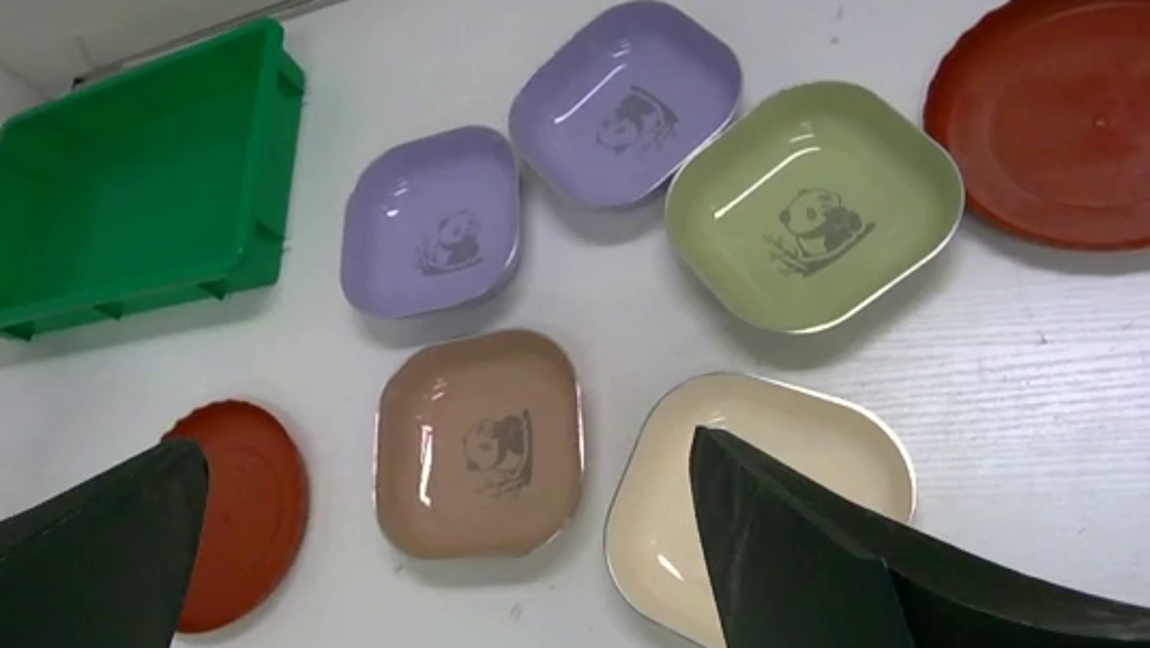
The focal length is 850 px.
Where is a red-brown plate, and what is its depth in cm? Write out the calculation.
Location: (260, 492)
Edges: (232, 401), (246, 613)
Span in pixels = √((246 − 232)² + (613 − 401)²) = 212 px
Actual span ≈ 16.1 cm
Distance = focal length × actual span ÷ span in pixels = 850 × 16.1 ÷ 212 = 64.6 cm
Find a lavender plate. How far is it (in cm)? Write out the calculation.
Location: (636, 91)
Edges: (546, 178), (704, 30)
Span in pixels = √((704 − 546)² + (178 − 30)²) = 216 px
Actual span ≈ 14.2 cm
Distance = focal length × actual span ÷ span in pixels = 850 × 14.2 ÷ 216 = 55.9 cm
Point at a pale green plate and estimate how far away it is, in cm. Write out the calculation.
Location: (822, 198)
Edges: (710, 286), (915, 127)
Span in pixels = √((915 − 710)² + (286 − 127)²) = 259 px
Actual span ≈ 14.3 cm
Distance = focal length × actual span ÷ span in pixels = 850 × 14.3 ÷ 259 = 46.9 cm
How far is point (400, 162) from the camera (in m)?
0.648
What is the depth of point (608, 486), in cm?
51.2
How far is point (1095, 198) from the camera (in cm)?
44.2
